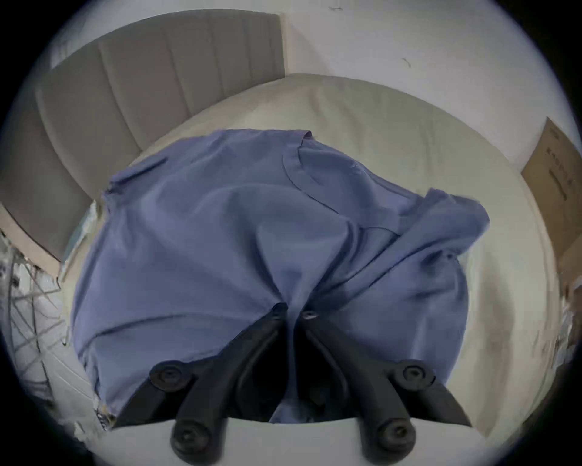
> Depth estimate for the point at (188, 177), please.
[1] 0.09 metres
[2] 0.37 metres
[3] 0.78 metres
[4] 0.18 metres
4
> Work out how far the point at (139, 234) is from the camera's viewpoint.
[1] 0.32 metres
[2] 0.15 metres
[3] 0.07 metres
[4] 0.71 metres
2
> When you look at this photo, can you tell me which of the two, the point at (217, 182) or the point at (327, 118), is positioned farther away from the camera that took it?
[1] the point at (327, 118)
[2] the point at (217, 182)
1
> What distance is the point at (279, 210) from the camera at?
[1] 0.25 metres
[2] 0.72 metres
[3] 0.15 metres
[4] 0.42 metres
3
> Depth reading at the point at (232, 306)?
[1] 0.11 metres
[2] 0.07 metres
1
> How far away does the point at (391, 328) sit from the point where this was shot?
[1] 0.21 metres
[2] 0.10 metres
[3] 0.45 metres
[4] 0.05 metres
2
